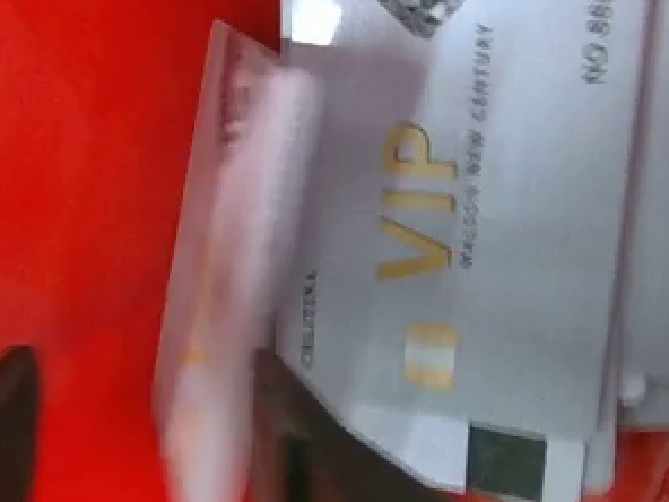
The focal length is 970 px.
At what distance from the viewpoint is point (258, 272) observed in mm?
159

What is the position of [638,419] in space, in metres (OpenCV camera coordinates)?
(0.047, 0.026, 0.160)

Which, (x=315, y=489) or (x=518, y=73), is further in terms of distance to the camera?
(x=518, y=73)

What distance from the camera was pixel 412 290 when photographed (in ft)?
0.531

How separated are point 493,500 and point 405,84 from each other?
0.236 feet

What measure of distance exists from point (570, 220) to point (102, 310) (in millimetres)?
77

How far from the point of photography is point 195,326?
0.554ft

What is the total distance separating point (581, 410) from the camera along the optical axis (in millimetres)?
160

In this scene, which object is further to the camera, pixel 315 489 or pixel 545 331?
pixel 545 331

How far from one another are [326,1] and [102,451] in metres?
0.090

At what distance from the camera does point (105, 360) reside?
0.171 meters

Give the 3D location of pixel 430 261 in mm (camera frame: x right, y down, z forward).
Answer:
(15, 2, 160)

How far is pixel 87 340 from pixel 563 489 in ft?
0.273

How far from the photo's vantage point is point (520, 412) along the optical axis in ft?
0.534

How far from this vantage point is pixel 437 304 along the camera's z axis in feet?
0.529

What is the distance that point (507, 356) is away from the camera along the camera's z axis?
6.32 inches

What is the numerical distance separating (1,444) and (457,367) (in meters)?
0.079

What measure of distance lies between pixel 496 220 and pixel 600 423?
0.036 meters

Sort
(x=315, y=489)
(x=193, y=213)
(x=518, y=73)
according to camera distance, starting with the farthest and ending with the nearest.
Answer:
(x=193, y=213) → (x=518, y=73) → (x=315, y=489)

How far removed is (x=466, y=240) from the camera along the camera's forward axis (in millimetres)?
157

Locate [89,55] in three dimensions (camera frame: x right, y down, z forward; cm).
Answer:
(-3.7, -2.9, 14.2)

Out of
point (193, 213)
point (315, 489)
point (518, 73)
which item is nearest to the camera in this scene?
point (315, 489)
